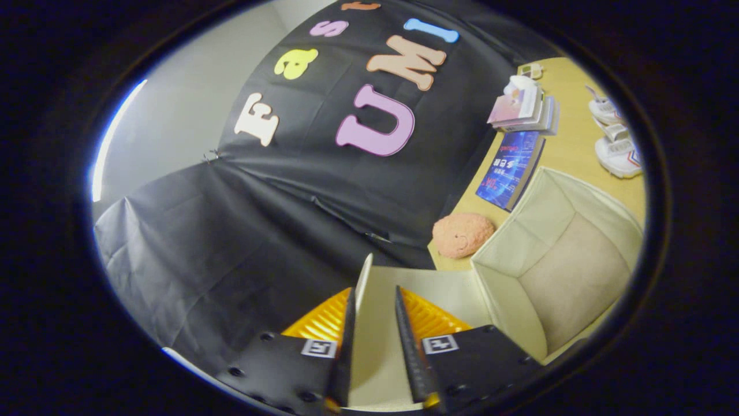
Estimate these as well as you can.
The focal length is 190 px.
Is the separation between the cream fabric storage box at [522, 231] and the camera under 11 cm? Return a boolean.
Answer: false
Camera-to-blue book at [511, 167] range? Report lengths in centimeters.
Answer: 40.5
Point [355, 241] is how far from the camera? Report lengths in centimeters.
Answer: 78.4
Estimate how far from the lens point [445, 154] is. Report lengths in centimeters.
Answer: 73.0
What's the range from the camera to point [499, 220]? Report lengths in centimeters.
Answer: 42.9
